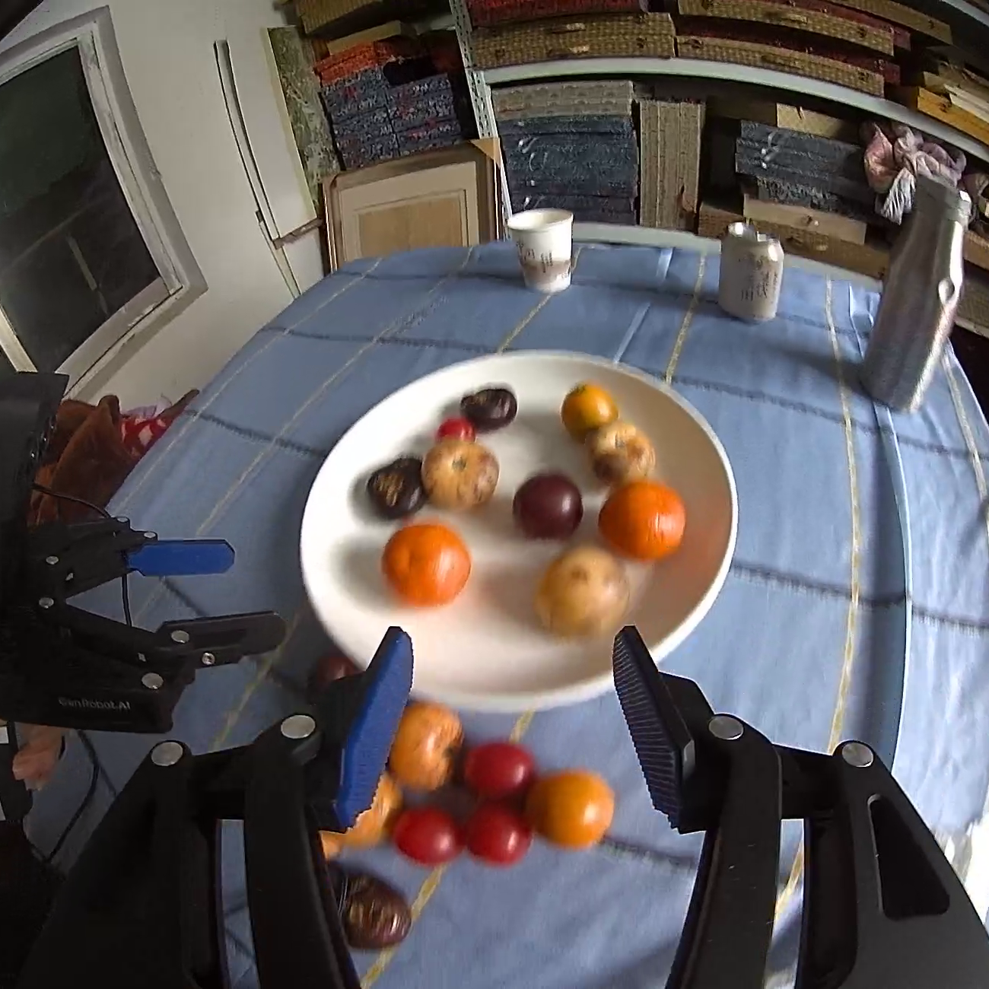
foreground pick, the paper cup located at 543,240 vs the white plate located at 513,678 = white plate
width of the dark plum located at 547,504 (metres) = 0.039
far object the dark plum located at 547,504 vs the can located at 752,271 = can
estimated depth of the pale tan fruit located at 459,474 (metres) = 0.274
